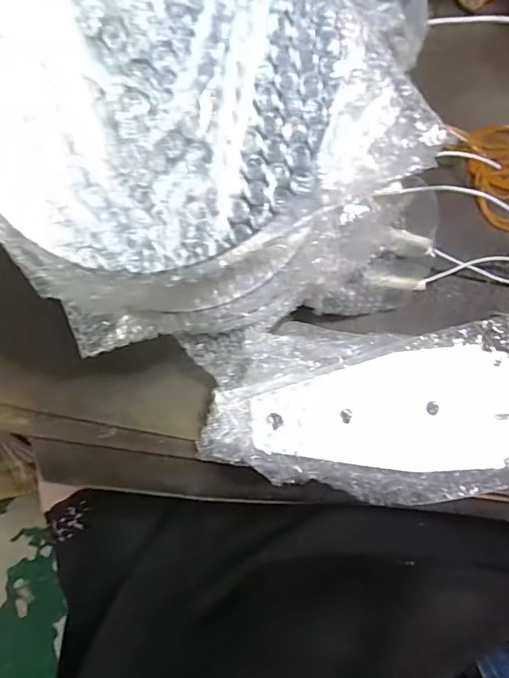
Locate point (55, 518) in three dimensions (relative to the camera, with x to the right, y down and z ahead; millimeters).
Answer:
(-193, 177, 467)

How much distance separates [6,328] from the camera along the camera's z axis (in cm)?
29.5

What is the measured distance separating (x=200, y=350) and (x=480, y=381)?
15.5cm

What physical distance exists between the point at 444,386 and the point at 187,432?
0.492 feet

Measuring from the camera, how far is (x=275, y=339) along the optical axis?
0.875 feet

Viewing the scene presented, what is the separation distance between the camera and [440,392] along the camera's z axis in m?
0.246

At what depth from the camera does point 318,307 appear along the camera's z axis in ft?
0.911

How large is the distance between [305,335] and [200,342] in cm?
6.0

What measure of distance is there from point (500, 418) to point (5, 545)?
1.052 m

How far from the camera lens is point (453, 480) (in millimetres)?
240

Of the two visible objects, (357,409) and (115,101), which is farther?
(357,409)

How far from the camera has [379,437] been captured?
23.9cm

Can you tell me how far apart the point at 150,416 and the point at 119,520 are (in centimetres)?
19.3

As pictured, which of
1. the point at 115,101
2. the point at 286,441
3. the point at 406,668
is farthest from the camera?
the point at 286,441

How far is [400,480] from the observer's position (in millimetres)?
239

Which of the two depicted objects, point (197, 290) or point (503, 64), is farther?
point (503, 64)

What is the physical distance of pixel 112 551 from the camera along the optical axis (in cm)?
41.4

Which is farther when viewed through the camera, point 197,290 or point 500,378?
point 500,378

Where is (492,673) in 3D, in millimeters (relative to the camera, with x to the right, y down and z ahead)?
(98, 137, 186)

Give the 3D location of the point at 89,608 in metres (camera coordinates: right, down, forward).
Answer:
(-0.136, 0.225, 0.393)

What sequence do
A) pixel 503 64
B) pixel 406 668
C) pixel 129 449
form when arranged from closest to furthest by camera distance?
pixel 406 668, pixel 129 449, pixel 503 64

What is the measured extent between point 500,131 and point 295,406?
26.2cm

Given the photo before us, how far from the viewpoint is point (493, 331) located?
9.76 inches
